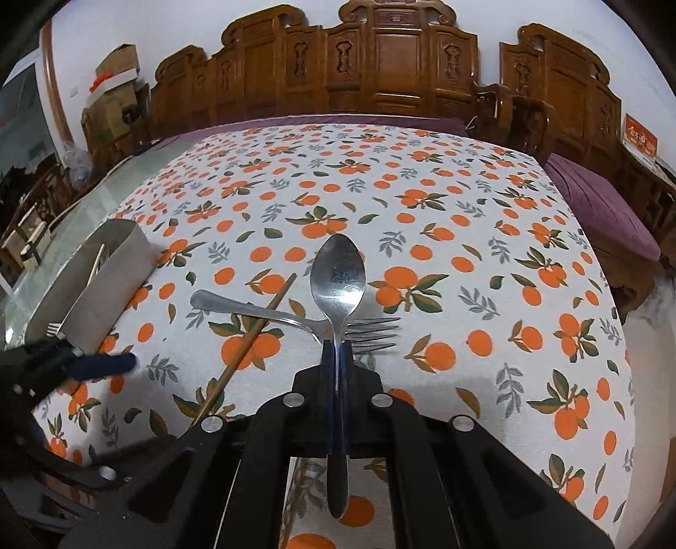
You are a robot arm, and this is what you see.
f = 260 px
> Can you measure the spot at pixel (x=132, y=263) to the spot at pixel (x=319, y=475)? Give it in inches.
10.2
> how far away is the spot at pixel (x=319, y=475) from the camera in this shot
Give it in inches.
4.7
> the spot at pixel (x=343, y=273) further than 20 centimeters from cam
no
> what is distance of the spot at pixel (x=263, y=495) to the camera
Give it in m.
0.042
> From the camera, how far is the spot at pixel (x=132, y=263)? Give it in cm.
21.1
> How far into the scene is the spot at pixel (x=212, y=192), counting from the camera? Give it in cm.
34.4
